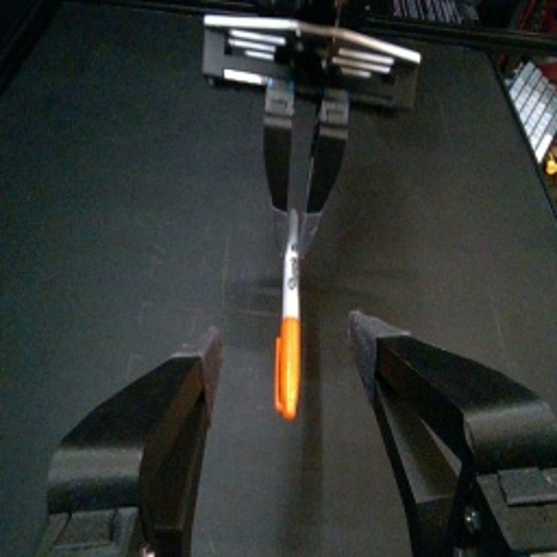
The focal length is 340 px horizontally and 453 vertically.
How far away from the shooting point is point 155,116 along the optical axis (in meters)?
0.46

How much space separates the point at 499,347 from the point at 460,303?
0.05m

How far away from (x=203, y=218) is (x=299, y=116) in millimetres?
202

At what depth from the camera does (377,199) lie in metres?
0.43

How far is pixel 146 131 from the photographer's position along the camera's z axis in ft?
1.47

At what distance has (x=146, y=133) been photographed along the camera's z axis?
44.6 cm

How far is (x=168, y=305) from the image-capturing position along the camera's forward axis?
0.34m

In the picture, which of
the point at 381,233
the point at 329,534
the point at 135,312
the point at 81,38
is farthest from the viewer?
the point at 81,38

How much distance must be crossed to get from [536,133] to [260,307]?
2.439 ft

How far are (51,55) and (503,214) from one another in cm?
66.3

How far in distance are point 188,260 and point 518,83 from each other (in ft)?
2.80

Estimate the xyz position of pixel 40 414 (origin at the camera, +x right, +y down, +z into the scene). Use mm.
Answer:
(-207, 86, 293)

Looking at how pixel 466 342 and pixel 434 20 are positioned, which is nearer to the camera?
pixel 466 342

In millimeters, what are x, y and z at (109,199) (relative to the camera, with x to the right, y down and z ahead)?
(-197, -73, 397)

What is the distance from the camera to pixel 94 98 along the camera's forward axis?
47.1 cm

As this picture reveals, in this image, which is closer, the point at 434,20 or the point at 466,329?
the point at 466,329

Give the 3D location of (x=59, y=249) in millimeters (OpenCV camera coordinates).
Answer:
(-236, -27, 364)

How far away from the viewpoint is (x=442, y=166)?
1.508 feet

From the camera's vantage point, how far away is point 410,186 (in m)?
0.44

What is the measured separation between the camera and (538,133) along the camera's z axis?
734 mm

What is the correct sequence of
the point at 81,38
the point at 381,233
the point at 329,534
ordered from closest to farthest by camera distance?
the point at 329,534 → the point at 381,233 → the point at 81,38

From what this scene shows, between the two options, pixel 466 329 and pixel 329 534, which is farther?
pixel 466 329

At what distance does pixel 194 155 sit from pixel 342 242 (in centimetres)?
20.5
